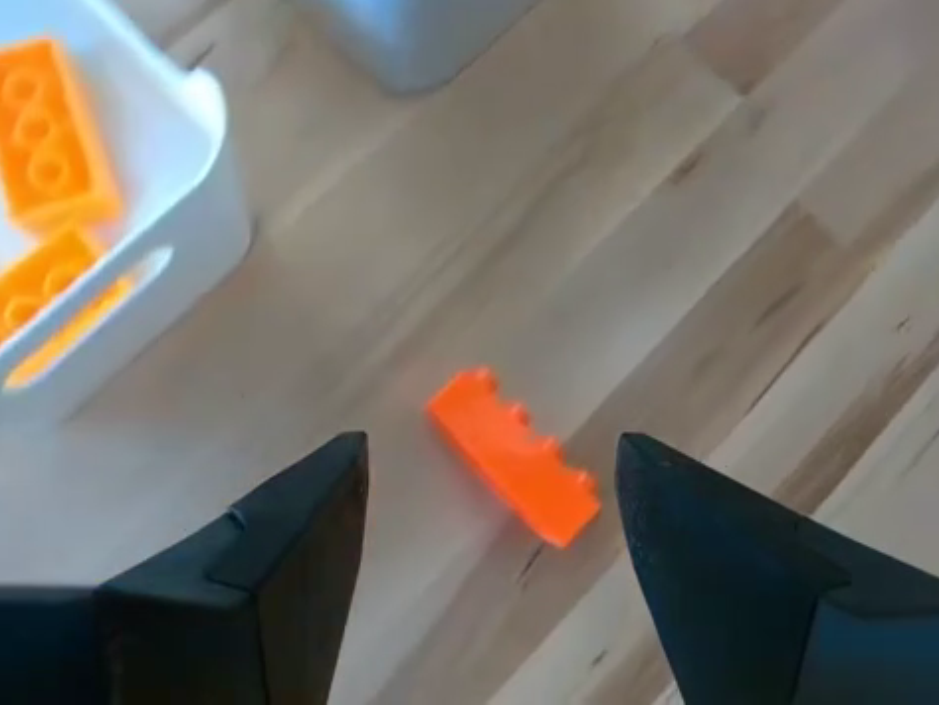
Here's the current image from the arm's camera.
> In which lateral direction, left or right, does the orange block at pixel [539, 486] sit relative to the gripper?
Right
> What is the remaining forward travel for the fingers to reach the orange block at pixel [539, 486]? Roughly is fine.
9cm
